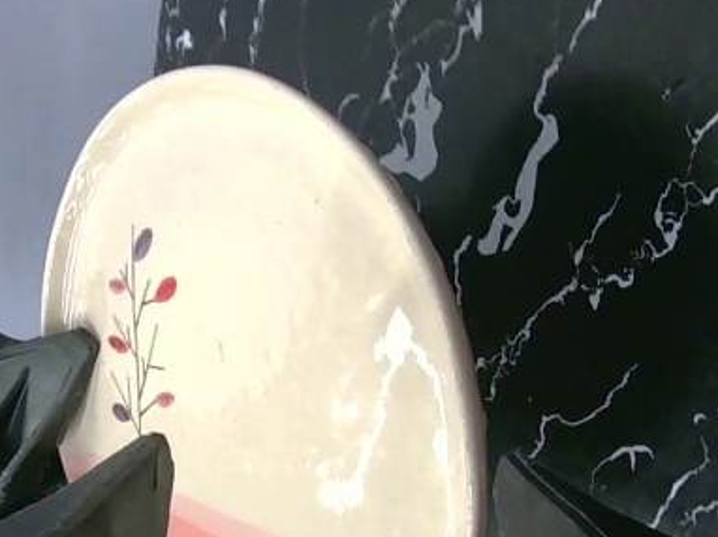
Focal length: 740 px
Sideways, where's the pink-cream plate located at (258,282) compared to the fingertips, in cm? 2.0 cm left
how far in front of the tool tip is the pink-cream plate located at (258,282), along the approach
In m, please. about 0.076 m
